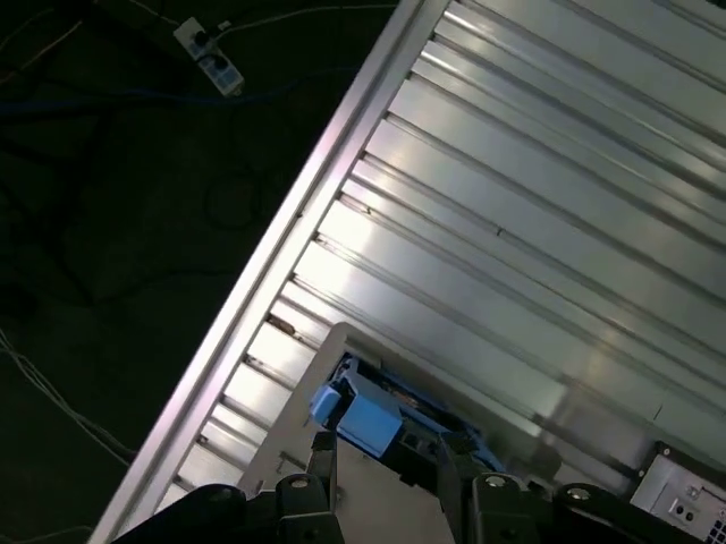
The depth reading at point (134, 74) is 1.23 m.
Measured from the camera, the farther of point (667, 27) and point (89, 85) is point (89, 85).
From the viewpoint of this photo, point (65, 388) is 1.24 m away.
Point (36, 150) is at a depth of 1.15 m.
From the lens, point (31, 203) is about 1.24 m away.
